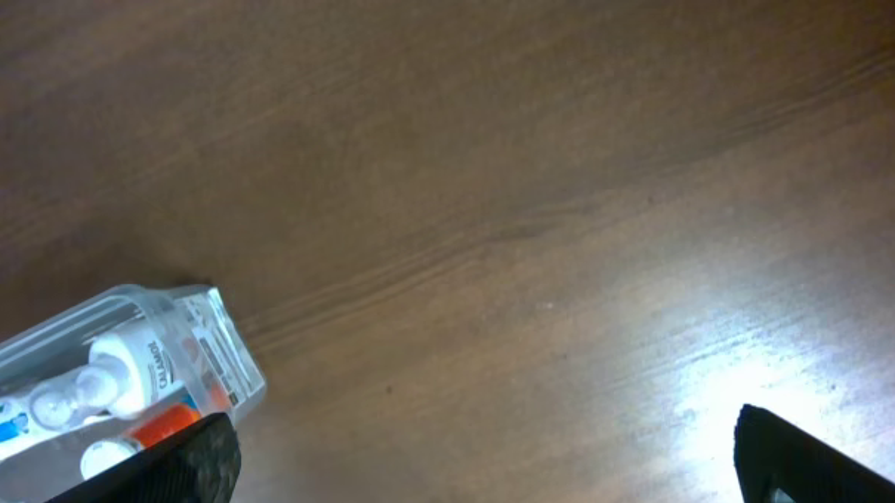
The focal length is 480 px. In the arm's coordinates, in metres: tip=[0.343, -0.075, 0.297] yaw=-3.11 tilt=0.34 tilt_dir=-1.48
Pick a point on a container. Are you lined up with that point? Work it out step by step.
Container: at (161, 335)
Where the gripper would land: (477, 273)
Gap right in the picture ≈ -0.214 m
Gap up in the picture ≈ -0.035 m
Picture right, in the arm's axes = (cos(yaw), sin(yaw)) = (cos(-3.11), sin(-3.11)) = (-1.000, -0.032)
Picture up, in the arm's axes = (-sin(yaw), cos(yaw)) = (0.032, -1.000)
Move = gap right * picture right + gap up * picture up = -0.214 * (-1.000, -0.032) + (-0.035) * (0.032, -1.000) = (0.213, 0.042) m
New position = tip + move = (0.343, -0.075) + (0.213, 0.042) = (0.556, -0.033) m
Length of the move = sqrt(0.213^2 + 0.042^2) = 0.217 m
Lined up (within 0.02 m)? 0.217 >= 0.02, so no
